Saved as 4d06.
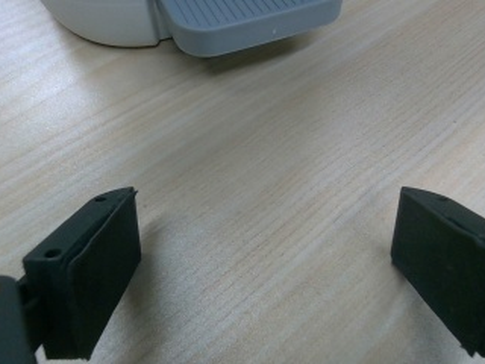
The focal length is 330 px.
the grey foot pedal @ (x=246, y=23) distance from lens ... 11.2cm
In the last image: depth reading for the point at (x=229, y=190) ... 11.3cm
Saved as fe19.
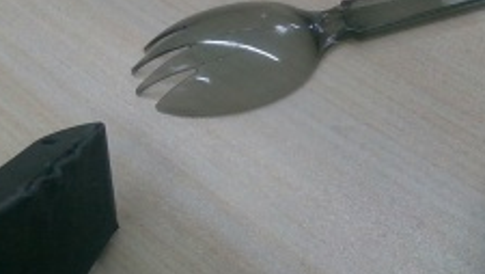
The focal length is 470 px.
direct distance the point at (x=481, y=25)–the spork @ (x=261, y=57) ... 5.9cm
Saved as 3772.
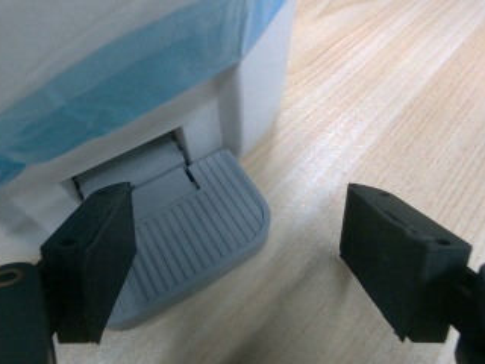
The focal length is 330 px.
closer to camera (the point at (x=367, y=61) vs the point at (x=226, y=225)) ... The point at (x=226, y=225)
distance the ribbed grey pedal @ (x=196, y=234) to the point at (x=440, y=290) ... 6.7cm
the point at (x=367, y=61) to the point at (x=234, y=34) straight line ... 11.8cm
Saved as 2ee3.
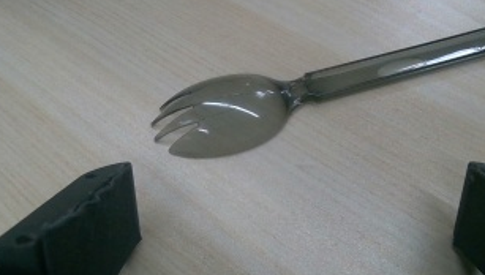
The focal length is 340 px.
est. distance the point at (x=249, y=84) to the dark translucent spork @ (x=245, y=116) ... 1.3cm
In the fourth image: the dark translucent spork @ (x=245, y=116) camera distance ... 11.9cm
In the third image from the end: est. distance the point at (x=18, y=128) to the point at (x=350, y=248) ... 8.2cm
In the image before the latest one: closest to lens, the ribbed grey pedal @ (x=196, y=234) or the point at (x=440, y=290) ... The point at (x=440, y=290)
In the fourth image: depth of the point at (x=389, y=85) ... 12.3cm
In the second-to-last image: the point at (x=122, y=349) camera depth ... 9.6cm
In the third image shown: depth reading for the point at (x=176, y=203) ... 11.3cm
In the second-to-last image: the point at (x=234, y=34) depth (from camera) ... 7.2cm
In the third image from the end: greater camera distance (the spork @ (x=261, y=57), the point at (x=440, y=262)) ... The spork @ (x=261, y=57)
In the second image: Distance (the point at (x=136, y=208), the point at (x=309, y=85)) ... 4.9cm
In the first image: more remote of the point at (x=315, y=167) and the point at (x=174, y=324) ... The point at (x=315, y=167)
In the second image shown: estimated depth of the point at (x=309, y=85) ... 11.4cm
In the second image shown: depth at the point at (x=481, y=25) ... 11.7cm
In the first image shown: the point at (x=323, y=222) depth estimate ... 10.8cm
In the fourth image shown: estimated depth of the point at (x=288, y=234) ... 10.0cm
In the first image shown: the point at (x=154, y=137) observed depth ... 12.3cm
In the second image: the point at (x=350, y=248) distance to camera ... 9.8cm
